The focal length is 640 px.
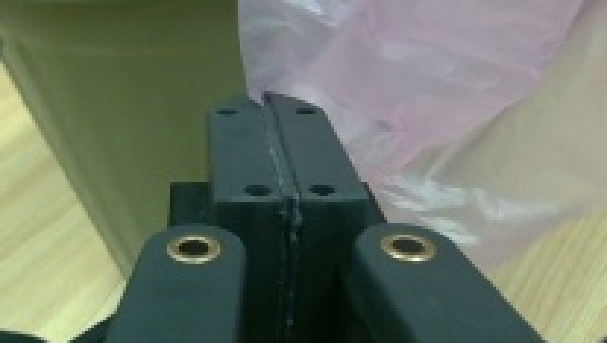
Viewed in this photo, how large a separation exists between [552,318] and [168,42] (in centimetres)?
21.8

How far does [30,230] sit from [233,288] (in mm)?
311

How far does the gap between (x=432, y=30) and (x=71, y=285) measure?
0.254 metres

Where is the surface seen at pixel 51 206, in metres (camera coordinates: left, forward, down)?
(0.146, 0.354, 0.021)

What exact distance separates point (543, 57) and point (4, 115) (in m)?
0.393

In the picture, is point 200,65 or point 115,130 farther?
point 115,130

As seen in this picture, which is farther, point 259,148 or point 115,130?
point 115,130

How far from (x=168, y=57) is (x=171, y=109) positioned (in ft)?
0.063

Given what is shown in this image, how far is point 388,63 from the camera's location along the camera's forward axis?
0.382 ft

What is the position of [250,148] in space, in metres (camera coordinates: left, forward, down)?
(0.008, 0.096, -0.004)

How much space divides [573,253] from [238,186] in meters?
0.268

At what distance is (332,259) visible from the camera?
86 mm

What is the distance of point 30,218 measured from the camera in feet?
1.141

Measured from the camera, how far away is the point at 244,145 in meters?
0.098

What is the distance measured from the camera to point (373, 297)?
0.239 ft

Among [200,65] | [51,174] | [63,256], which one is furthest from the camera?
[51,174]

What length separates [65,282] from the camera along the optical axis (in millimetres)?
314

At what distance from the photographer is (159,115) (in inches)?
6.84

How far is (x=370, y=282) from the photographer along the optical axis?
73 mm

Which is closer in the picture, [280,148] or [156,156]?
[280,148]

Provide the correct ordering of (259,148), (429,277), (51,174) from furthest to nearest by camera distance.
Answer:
(51,174)
(259,148)
(429,277)

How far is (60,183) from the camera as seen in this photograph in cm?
36.8

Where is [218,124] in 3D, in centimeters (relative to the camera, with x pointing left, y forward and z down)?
(1.4, 10.5, -0.8)
